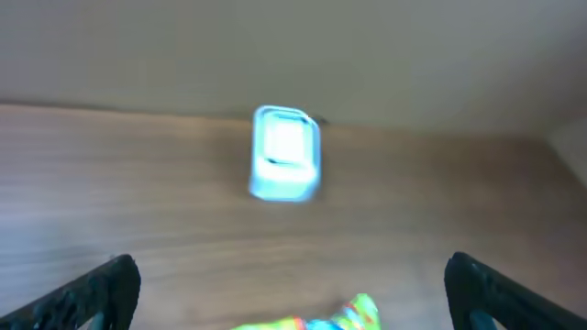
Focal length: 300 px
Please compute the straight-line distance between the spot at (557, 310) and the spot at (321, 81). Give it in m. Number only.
0.474

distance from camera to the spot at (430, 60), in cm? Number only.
49.9

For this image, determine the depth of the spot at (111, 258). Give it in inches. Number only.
14.5

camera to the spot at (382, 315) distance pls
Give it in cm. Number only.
41.5

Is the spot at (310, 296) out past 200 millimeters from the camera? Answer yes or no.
Yes

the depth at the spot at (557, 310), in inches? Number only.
2.5

